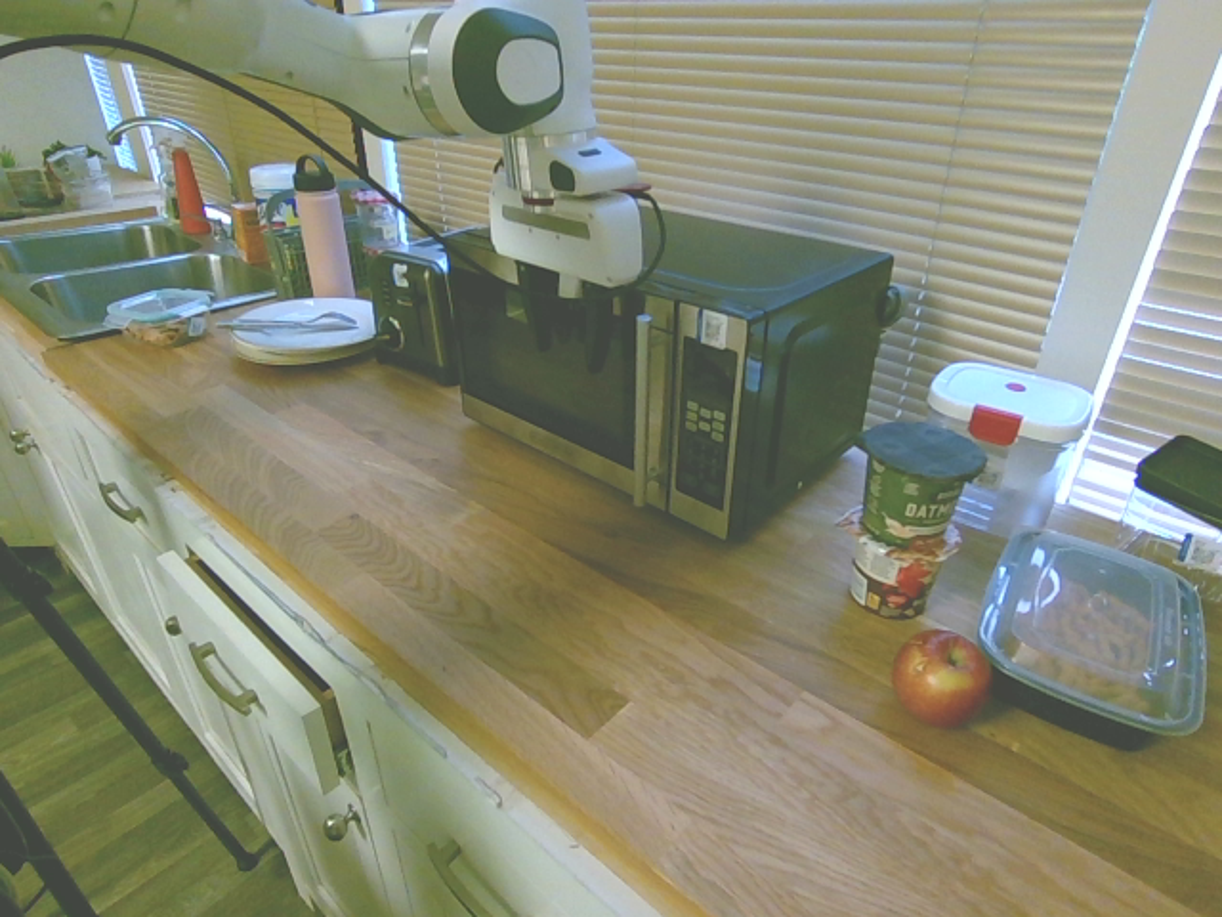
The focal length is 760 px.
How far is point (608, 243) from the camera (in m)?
0.637
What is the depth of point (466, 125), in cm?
57.4
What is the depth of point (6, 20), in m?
0.350
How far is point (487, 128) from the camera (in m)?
0.574
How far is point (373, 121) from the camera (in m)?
0.624
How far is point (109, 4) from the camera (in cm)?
36.4
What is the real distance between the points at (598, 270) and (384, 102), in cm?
21.4
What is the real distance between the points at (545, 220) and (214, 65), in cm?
32.3
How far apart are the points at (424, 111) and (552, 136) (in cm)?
11.0
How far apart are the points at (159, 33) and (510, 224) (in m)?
0.388
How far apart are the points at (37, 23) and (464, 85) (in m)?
0.256
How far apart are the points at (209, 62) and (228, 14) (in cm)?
3.4
